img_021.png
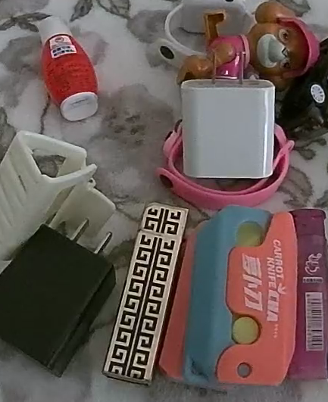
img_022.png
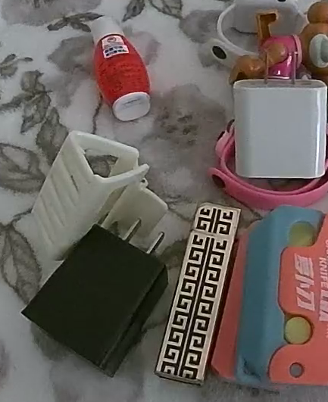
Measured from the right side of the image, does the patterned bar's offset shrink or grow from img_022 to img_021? grow
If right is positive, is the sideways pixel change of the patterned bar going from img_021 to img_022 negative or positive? positive
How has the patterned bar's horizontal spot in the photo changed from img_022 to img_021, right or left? left
